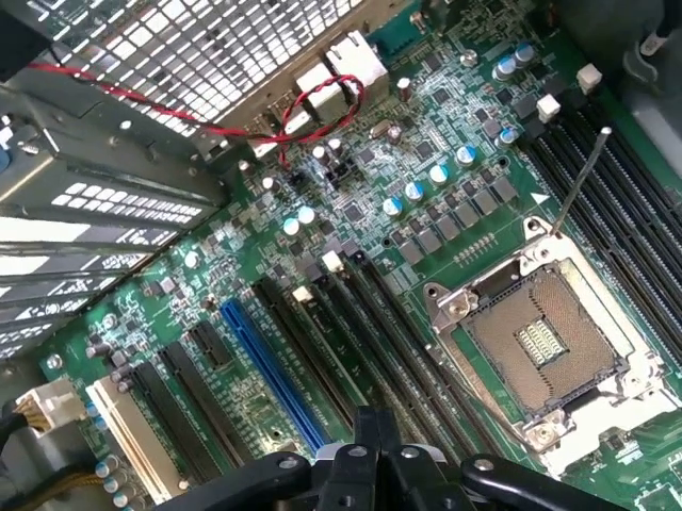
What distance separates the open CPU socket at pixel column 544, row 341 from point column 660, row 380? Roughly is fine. ~5 centimetres
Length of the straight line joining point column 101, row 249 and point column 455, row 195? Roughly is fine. ~16 centimetres
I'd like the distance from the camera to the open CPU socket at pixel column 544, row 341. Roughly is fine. ~20 centimetres
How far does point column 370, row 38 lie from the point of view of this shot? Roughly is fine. ~19 centimetres
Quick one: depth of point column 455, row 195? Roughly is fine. ~20 centimetres
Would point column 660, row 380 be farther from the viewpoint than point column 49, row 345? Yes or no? no
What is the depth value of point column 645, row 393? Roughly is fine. ~19 centimetres
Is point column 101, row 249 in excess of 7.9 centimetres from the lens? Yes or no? yes
